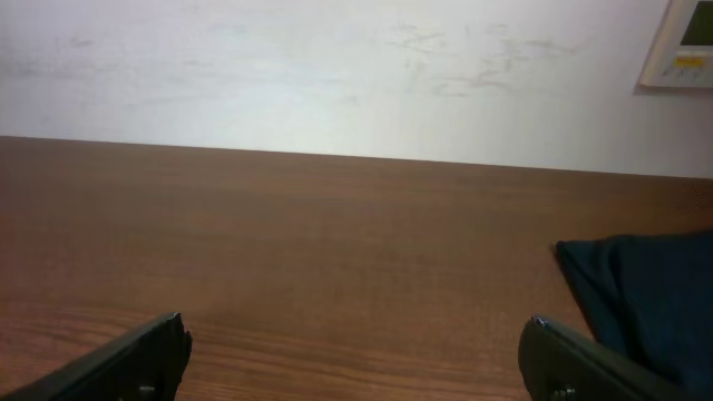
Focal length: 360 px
(1) the depth at the small wall panel (millimeters)? A rough figure will do. Tell me briefly.
Solution: Estimated at 490 mm.
(2) how far is pixel (146, 18) from pixel (507, 319) in real life
Measure in millimeters. A rough figure will do. Answer in a sentence.
Solution: They're about 650 mm apart.
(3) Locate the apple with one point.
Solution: I don't see the apple anywhere in the frame.
